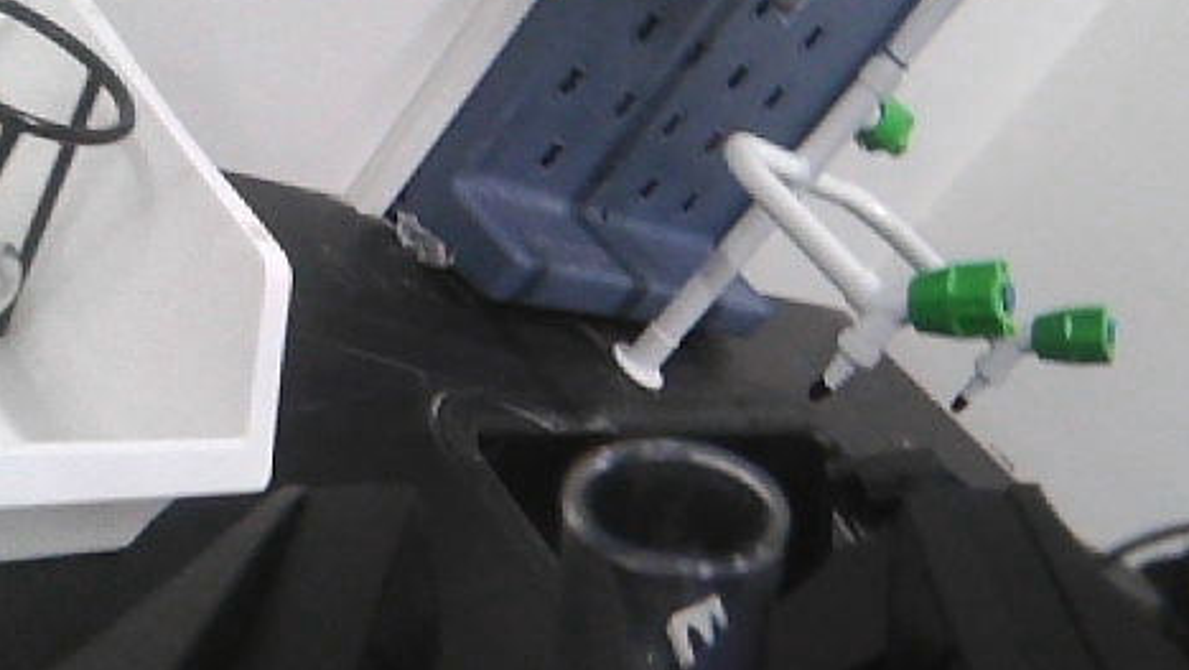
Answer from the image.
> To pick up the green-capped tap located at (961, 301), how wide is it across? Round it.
Best guess: 4 centimeters.
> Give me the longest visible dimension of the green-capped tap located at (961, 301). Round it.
Around 6 centimeters, longest side.
